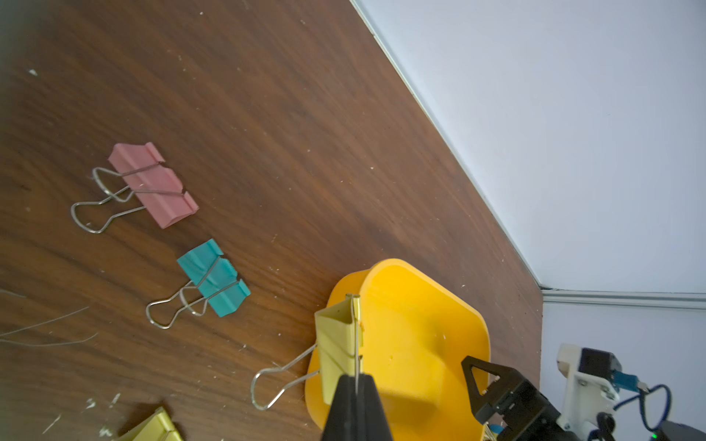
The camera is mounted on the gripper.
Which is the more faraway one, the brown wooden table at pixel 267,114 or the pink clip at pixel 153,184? The brown wooden table.
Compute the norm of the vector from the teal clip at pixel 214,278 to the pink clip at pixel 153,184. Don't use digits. Seven centimetres.
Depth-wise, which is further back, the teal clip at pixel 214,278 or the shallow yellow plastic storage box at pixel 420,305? The shallow yellow plastic storage box.
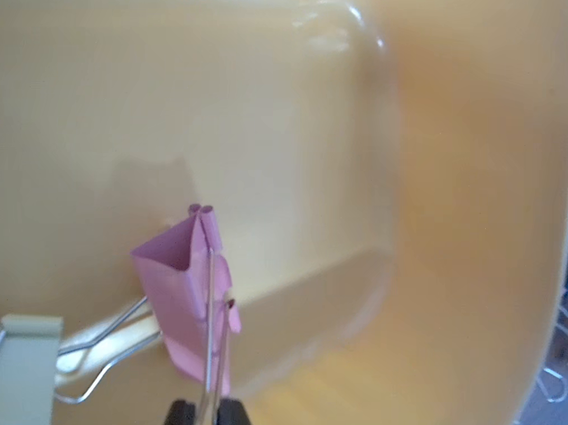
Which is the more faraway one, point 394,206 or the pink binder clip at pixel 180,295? Point 394,206.
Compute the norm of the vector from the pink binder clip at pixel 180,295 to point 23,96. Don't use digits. Seven centimetres.
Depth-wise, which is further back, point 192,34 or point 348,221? Point 348,221.
